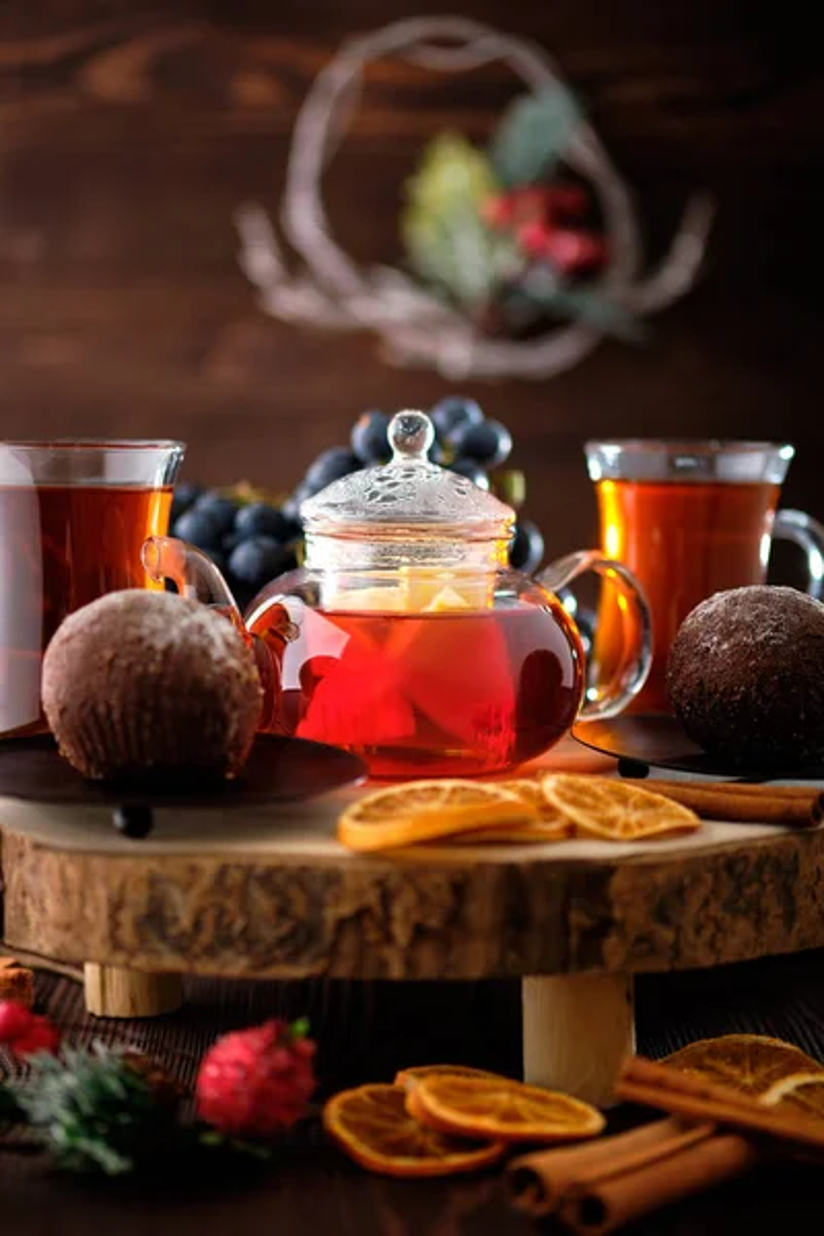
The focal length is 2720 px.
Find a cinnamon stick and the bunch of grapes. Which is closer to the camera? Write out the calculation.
Cinnamon stick: at (594, 1162), depth ≈ 77.9 cm
Bunch of grapes: at (279, 530), depth ≈ 115.8 cm
Depths: 77.9 < 115.8
Closer to the camera: cinnamon stick
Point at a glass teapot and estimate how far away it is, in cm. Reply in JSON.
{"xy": [421, 623], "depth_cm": 90.2}
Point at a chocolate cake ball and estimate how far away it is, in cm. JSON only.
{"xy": [151, 689], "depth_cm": 82.5}
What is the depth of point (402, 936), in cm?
81.4
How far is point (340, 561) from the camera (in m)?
0.930
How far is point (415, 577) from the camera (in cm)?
92.0
